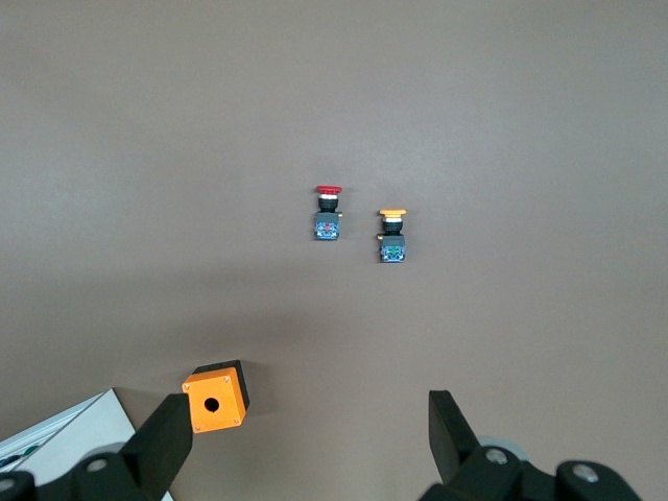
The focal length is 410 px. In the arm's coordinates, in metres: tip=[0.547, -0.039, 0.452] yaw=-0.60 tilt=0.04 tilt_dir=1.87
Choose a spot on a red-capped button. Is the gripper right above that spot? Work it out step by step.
Red-capped button: pixel (326, 190)
Going straight down, the gripper lands at: (334, 263)
Offset right in the image ≈ -0.011 m
Offset up in the image ≈ 0.109 m
Image right, in the arm's axes = (cos(yaw), sin(yaw)) = (cos(-0.60), sin(-0.60)) = (0.825, -0.565)
Image up, in the arm's axes = (-sin(yaw), cos(yaw)) = (0.565, 0.825)
Move = offset right · image right + offset up · image up = -0.011 · (0.825, -0.565) + 0.109 · (0.565, 0.825) = (0.053, 0.096) m
New position = tip + move = (0.547, -0.039) + (0.053, 0.096) = (0.600, 0.057) m
Length of the move = √(0.053² + 0.096²) = 0.110 m
Lined up (within 0.02 m)? 0.110 ≥ 0.02, so no
